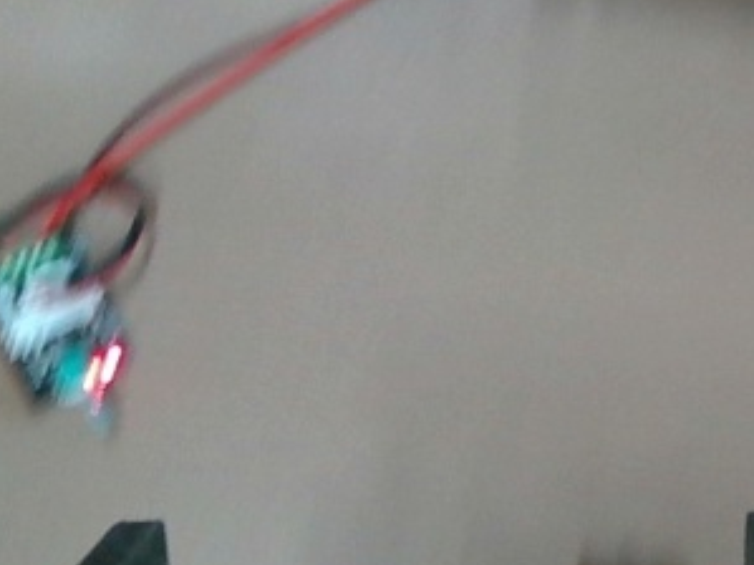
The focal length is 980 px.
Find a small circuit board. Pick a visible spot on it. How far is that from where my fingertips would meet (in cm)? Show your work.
Where the fingertips would meet: pixel (463, 539), depth ≈ 16.4 cm
Small circuit board: pixel (54, 321), depth ≈ 31.7 cm
Forward = object depth − fingertip depth = 31.7 − 16.4 = 15.3 cm
Right of the fingertips ≈ -14.3 cm
Down from the fingertips ≈ -1.3 cm
Total distance = √(forward² + right² + down²) = √(15.3² + (-14.3)² + (-1.3)²) = 21.0 cm
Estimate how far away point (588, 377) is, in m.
0.344
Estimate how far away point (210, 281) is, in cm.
33.3
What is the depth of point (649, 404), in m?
0.346
